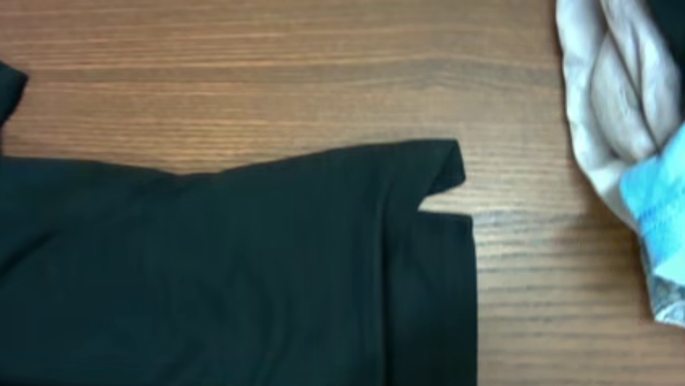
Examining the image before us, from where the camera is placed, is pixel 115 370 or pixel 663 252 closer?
pixel 663 252

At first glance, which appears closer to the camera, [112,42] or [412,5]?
[412,5]

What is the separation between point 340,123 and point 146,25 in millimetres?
164

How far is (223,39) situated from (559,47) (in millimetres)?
229

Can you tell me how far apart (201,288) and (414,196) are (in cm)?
15.0

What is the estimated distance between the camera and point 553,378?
29.5 cm

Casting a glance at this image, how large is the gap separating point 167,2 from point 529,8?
0.837 ft

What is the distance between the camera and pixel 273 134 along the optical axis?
362 mm

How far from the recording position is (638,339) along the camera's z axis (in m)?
0.29

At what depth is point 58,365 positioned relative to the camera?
13.95 inches

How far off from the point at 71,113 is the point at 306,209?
189mm

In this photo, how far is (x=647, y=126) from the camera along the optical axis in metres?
0.25

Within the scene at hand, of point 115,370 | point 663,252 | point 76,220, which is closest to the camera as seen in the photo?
point 663,252

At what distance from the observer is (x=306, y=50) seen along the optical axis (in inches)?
14.57

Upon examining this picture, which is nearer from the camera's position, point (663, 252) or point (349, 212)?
point (663, 252)

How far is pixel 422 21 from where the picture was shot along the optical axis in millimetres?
358

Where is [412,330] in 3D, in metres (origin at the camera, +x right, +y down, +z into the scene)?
(0.044, 0.085, 0.316)

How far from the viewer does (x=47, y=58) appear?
40.9 centimetres

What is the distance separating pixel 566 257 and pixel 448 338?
88mm

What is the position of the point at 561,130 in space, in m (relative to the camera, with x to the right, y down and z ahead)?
(0.139, -0.040, 0.324)

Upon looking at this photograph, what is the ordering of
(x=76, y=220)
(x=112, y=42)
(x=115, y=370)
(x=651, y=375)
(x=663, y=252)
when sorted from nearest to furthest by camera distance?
(x=663, y=252)
(x=651, y=375)
(x=115, y=370)
(x=76, y=220)
(x=112, y=42)

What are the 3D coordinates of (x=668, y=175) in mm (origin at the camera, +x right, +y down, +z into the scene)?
(133, -8, 202)

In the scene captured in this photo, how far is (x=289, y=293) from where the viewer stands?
0.34 metres
